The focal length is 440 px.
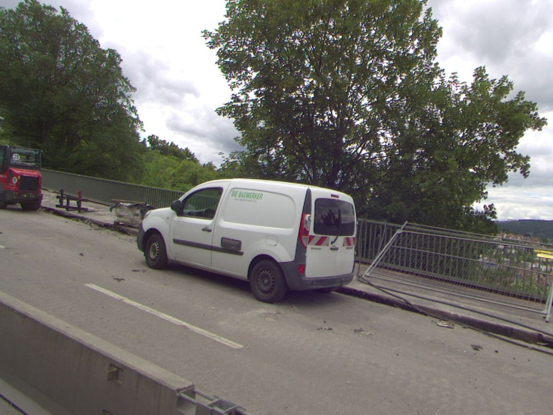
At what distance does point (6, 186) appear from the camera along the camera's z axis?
15075 mm

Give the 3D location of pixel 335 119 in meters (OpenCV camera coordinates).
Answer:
(1.93, -2.74, 14.07)

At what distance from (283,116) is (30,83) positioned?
29.2 m

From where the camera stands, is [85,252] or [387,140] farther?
[387,140]

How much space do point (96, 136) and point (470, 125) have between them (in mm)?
32326

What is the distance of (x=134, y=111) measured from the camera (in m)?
42.1

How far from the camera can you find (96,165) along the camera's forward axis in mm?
40562

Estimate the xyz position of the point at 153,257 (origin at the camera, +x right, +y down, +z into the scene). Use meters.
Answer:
(-2.19, 0.86, 8.31)

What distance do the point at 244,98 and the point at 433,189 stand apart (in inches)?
257

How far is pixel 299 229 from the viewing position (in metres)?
6.31

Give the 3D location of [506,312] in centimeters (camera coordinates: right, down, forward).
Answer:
(394, 173, 706)

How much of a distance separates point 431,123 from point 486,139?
2054mm

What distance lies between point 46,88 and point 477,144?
37.6 meters

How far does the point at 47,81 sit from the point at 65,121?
450 cm

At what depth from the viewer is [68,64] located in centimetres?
3609

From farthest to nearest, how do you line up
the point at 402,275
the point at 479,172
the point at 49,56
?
the point at 49,56 → the point at 479,172 → the point at 402,275

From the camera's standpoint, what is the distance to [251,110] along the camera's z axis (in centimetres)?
1700

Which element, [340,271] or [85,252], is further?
[85,252]

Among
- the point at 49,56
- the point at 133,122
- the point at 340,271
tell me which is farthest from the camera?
the point at 133,122

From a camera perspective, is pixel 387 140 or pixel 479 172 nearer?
pixel 479 172

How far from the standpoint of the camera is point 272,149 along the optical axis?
18.0 metres

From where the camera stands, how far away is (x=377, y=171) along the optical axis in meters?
15.5

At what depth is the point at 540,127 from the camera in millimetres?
10609
